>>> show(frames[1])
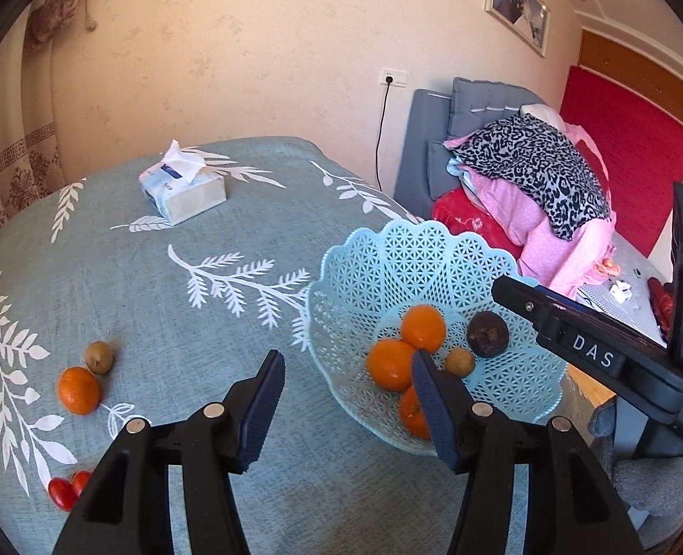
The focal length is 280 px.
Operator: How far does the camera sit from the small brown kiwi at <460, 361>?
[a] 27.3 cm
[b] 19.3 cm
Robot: [b] 19.3 cm
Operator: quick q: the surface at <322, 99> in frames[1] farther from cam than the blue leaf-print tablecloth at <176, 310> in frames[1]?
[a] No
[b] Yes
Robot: [b] Yes
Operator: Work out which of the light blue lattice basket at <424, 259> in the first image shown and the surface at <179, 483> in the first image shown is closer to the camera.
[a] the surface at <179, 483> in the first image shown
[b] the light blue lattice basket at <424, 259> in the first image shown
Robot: [a] the surface at <179, 483> in the first image shown
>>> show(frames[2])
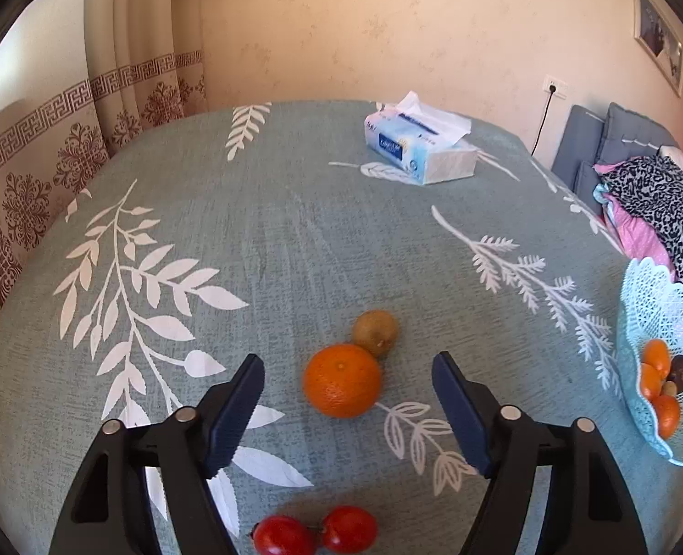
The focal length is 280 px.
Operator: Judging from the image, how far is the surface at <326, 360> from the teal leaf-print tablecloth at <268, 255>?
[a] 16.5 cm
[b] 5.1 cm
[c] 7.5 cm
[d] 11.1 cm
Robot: [d] 11.1 cm
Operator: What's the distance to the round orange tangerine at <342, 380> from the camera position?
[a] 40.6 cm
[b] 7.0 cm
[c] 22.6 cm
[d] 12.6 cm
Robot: [d] 12.6 cm
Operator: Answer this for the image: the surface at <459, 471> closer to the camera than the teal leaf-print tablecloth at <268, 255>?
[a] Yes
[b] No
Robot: [a] Yes
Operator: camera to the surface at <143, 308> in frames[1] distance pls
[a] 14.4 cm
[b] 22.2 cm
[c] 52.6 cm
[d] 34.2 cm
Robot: [b] 22.2 cm
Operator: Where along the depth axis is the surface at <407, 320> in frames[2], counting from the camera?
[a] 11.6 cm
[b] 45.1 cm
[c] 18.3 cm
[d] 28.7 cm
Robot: [c] 18.3 cm
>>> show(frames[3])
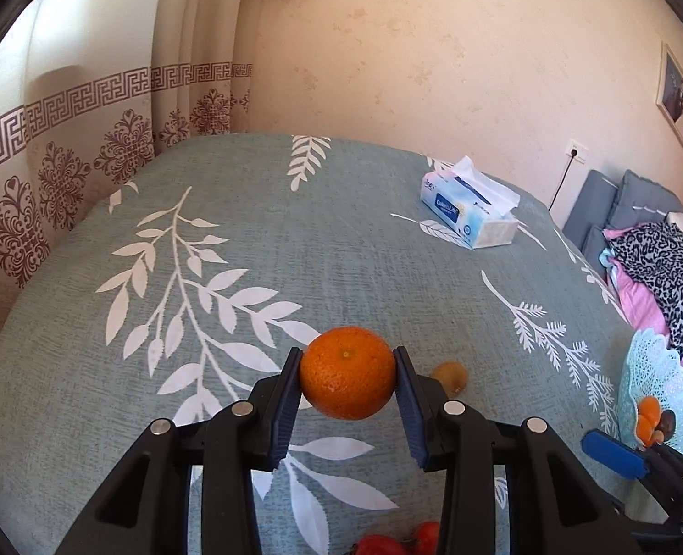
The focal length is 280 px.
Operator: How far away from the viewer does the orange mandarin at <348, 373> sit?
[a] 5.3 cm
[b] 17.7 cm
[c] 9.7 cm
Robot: [c] 9.7 cm
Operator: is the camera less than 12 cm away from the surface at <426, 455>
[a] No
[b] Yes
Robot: [b] Yes
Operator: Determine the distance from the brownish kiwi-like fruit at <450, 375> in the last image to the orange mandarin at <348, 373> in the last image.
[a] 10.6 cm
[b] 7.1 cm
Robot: [a] 10.6 cm
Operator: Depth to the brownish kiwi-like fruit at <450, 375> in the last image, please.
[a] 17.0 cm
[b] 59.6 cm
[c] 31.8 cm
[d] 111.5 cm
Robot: [a] 17.0 cm
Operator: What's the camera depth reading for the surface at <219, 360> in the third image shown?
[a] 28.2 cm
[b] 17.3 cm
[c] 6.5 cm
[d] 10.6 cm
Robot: [b] 17.3 cm
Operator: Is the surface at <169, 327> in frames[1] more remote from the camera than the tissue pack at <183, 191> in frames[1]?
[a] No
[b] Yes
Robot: [a] No
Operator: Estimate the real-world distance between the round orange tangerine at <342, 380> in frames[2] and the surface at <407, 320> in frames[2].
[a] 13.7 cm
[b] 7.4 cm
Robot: [b] 7.4 cm
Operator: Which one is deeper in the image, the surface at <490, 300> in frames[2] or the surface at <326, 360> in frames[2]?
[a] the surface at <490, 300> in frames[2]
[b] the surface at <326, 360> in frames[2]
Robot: [a] the surface at <490, 300> in frames[2]
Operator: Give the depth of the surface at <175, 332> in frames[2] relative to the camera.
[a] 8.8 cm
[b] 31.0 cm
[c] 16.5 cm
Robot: [c] 16.5 cm
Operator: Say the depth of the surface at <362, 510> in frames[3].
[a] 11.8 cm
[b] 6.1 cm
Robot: [a] 11.8 cm
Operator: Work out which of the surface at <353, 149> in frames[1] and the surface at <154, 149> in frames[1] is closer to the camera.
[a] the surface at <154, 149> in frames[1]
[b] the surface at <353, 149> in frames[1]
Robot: [a] the surface at <154, 149> in frames[1]
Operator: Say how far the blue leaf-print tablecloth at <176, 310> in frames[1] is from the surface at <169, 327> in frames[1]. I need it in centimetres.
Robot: 1.9 cm
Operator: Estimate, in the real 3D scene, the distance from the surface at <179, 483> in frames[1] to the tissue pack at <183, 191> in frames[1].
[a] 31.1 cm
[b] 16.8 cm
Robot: [a] 31.1 cm
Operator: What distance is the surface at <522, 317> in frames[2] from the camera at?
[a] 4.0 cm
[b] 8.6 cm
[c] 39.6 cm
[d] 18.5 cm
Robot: [d] 18.5 cm
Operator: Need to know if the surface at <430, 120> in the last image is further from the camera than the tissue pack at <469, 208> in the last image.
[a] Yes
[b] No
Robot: [a] Yes
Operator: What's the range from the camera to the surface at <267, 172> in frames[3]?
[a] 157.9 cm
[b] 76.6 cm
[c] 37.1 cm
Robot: [c] 37.1 cm
